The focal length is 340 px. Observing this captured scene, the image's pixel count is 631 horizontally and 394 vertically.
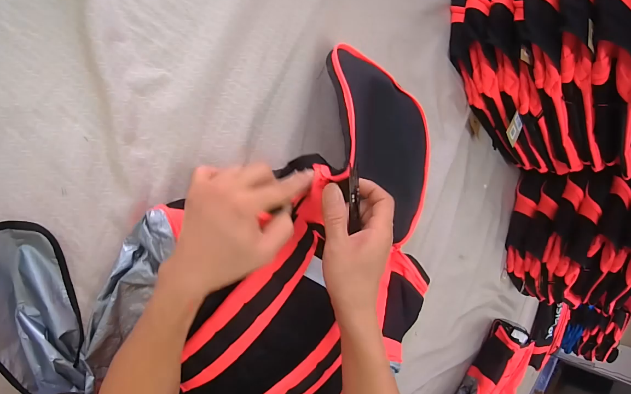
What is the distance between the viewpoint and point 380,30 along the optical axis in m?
0.544

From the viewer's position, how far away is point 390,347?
1.649 ft

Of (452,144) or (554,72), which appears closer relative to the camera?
(554,72)

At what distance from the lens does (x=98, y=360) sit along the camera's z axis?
1.023 ft

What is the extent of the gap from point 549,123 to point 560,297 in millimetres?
623

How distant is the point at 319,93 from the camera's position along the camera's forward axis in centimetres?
48.1

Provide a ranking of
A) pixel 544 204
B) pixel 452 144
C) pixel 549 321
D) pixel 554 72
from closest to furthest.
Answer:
pixel 554 72, pixel 452 144, pixel 544 204, pixel 549 321

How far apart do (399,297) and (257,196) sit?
36.4cm

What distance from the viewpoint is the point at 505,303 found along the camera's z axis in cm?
91.3

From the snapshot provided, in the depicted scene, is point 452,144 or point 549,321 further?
point 549,321

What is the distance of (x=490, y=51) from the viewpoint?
0.600 meters

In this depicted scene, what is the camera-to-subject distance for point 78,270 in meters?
0.317

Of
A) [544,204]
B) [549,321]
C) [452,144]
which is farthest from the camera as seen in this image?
[549,321]

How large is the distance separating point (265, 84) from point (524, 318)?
126.4cm

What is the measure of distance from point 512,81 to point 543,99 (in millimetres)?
80

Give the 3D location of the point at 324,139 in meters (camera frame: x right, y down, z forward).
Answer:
(0.014, -0.083, 0.486)

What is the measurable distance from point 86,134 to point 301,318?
1.160ft

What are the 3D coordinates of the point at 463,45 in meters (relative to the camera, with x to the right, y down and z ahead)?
(0.347, -0.331, 0.647)

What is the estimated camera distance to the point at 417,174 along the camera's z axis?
56.8cm

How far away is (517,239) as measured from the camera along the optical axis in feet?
2.828

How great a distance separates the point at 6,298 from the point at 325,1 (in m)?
0.600

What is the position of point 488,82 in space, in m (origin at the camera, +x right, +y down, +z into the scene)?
(0.388, -0.242, 0.632)
